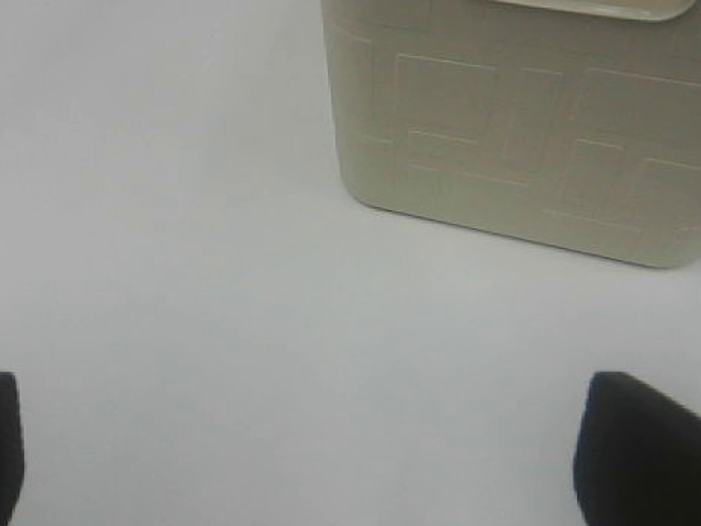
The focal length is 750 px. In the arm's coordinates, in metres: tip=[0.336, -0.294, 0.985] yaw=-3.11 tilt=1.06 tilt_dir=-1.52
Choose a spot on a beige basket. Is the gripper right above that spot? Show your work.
Beige basket: pixel (526, 105)
Spot straight below the gripper: below the image
Gap right in the image ≈ 0.108 m
Gap up in the image ≈ 0.220 m
Image right, in the arm's axes = (cos(yaw), sin(yaw)) = (cos(-3.11), sin(-3.11)) = (-1.000, -0.032)
Image up, in the arm's axes = (-sin(yaw), cos(yaw)) = (0.032, -1.000)
Move = gap right × image right + gap up × image up = 0.108 × (-1.000, -0.032) + 0.220 × (0.032, -1.000) = (-0.101, -0.223) m
Goal = tip + move = (0.336, -0.294) + (-0.101, -0.223) = (0.235, -0.517) m
Distance to move = √((-0.101)² + (-0.223)²) = 0.245 m
Lined up (within 0.02 m)? 0.245 ≥ 0.02, so no
